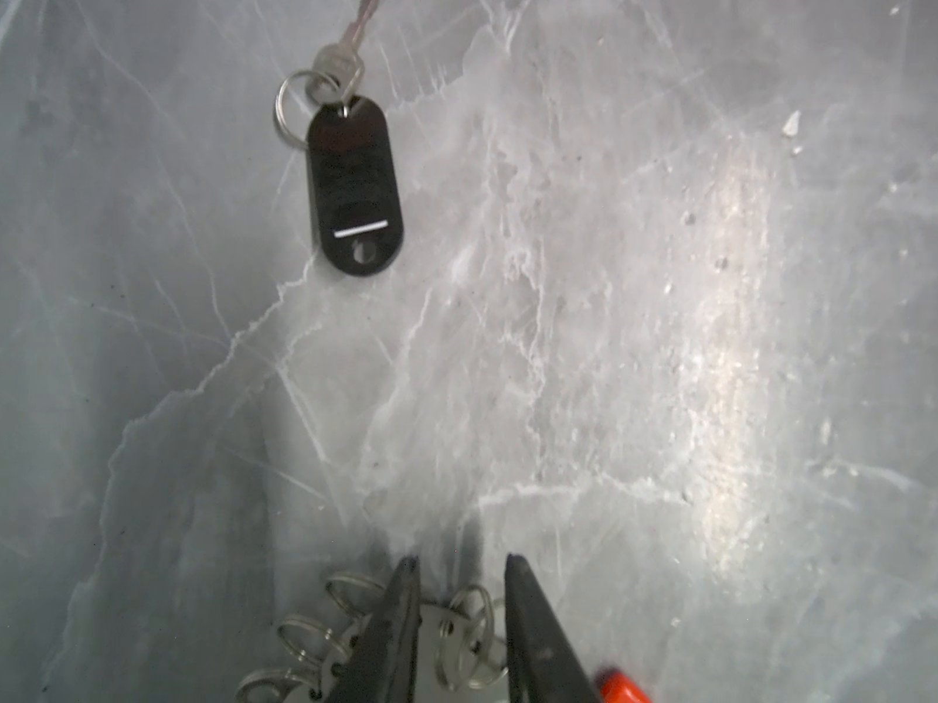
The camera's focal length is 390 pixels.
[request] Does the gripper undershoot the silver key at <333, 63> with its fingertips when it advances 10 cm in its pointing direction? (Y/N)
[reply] N
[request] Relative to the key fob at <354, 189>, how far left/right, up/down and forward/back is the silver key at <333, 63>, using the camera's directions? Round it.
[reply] left: 1 cm, up: 3 cm, forward: 0 cm
